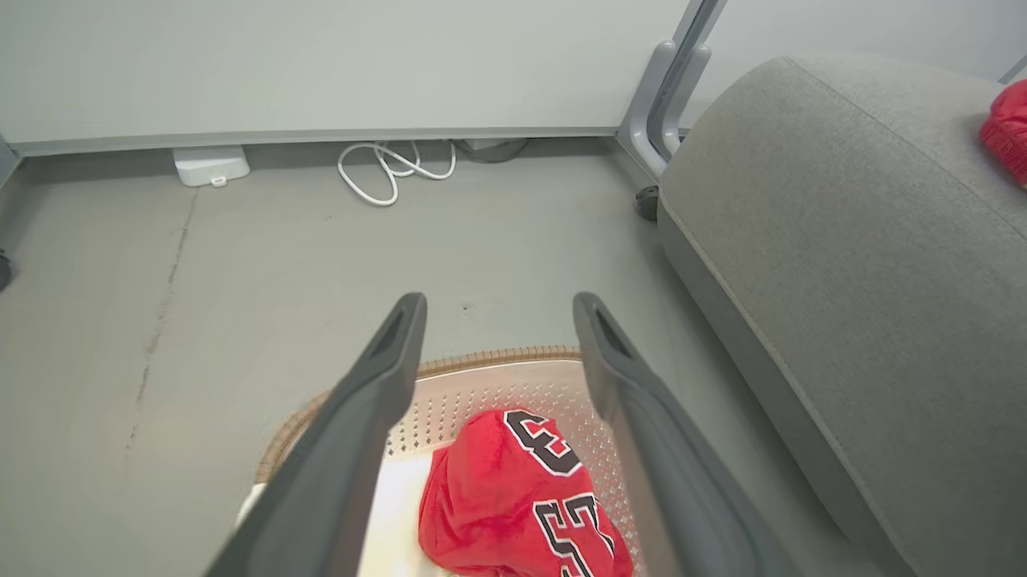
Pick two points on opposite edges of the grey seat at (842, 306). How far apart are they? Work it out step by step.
Actual span ≈ 48.3 cm
Edge pixels: (842, 55), (842, 530)
Apparent span = 530 − 55 = 475 px
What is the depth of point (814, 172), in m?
0.362
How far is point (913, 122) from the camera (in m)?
0.321
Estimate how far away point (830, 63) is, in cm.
39.1
